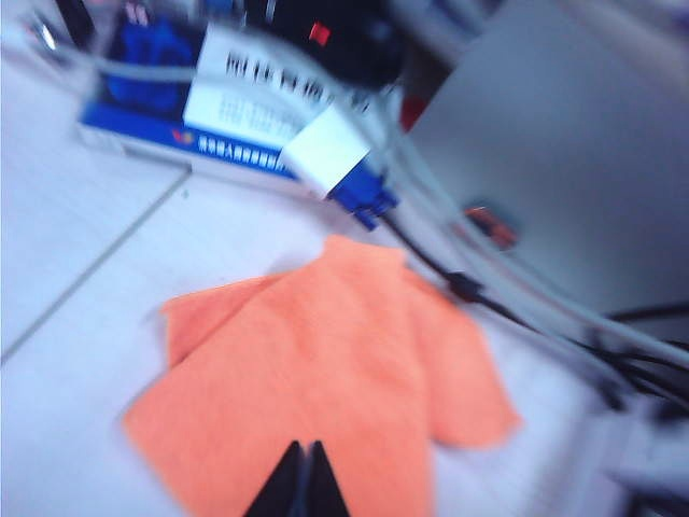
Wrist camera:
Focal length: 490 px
> I'd like the distance from the camera to the spot at pixel [408, 332].
I'd say 262 millimetres.
> Compute the depth of the spot at pixel [603, 448] in camera coordinates.
The spot at pixel [603, 448] sits about 322 millimetres away.
> What distance is the spot at pixel [135, 402] from the camera at?
Roughly 264 millimetres.
> For this image, is the spot at pixel [263, 298] less than 100 millimetres away from the camera? (Y/N)
N
> Which is nearer in depth, the spot at pixel [584, 325] or the spot at pixel [369, 23]?
The spot at pixel [369, 23] is closest.
> Guess how far the spot at pixel [594, 446] is from the lens.
The camera is 329 millimetres from the spot at pixel [594, 446].
